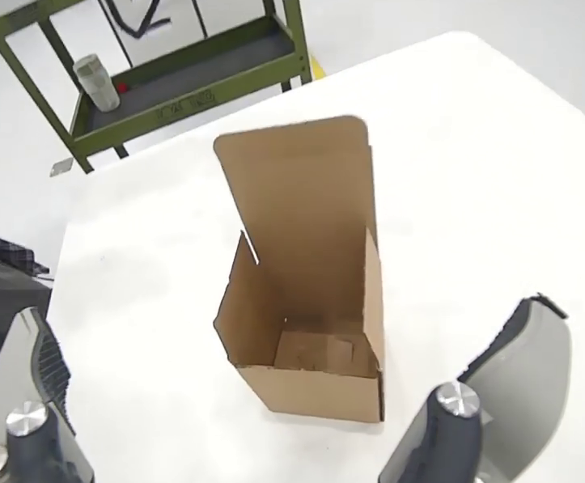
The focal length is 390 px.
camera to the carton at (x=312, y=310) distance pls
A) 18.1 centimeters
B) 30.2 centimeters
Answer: B
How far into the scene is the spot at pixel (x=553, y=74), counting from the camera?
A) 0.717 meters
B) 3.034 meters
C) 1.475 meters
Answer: C
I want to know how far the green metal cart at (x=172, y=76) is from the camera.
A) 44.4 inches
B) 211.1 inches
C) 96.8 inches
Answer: A
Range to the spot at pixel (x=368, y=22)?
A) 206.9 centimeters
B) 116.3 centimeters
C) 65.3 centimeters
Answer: A
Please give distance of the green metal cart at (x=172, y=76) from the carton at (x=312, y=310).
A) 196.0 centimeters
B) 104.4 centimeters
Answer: B
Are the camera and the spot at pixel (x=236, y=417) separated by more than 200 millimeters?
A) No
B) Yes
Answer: B
